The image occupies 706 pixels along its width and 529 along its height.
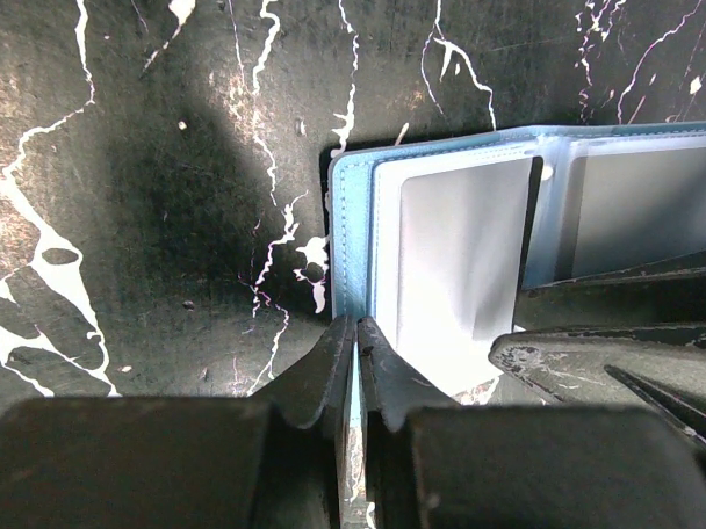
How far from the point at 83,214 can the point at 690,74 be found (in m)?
0.214

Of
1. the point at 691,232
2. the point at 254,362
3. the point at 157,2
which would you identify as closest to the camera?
the point at 157,2

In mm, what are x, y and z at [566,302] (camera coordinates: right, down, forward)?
(78, 14, 164)

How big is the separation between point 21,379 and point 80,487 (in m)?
0.113

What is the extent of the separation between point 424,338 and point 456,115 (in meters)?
0.077

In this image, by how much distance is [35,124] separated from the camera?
9.8 centimetres

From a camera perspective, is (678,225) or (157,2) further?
(678,225)

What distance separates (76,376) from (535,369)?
138mm

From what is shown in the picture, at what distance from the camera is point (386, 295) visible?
5.81 inches

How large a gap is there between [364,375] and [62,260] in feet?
0.259

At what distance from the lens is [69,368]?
0.402 feet

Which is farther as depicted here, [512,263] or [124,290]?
[512,263]

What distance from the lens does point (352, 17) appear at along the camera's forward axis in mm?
114

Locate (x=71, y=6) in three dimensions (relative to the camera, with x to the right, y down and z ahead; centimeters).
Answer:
(-5.7, -5.2, 9.2)

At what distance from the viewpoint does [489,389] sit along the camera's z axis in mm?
202

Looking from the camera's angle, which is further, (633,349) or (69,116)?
(633,349)

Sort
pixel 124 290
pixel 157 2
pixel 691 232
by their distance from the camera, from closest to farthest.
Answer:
pixel 157 2
pixel 124 290
pixel 691 232

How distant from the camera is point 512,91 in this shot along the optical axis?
14.2cm

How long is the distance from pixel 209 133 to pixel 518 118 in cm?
9.8

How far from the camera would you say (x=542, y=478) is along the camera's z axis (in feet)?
0.099

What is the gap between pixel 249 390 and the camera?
0.150 meters

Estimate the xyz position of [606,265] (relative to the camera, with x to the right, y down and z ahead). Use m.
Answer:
(0.097, 0.000, 0.171)

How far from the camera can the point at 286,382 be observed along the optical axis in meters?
0.088
